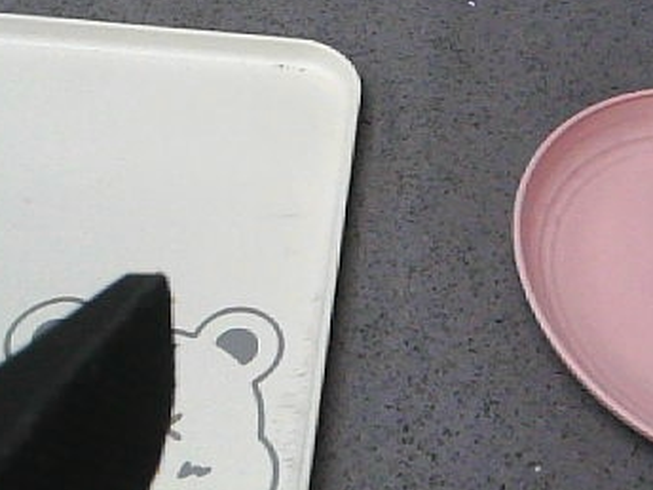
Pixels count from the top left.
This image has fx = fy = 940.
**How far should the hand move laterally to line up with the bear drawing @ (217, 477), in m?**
0.081 metres to the left, approximately.

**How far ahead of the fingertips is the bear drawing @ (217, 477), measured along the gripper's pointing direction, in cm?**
The bear drawing @ (217, 477) is 16.3 centimetres ahead.

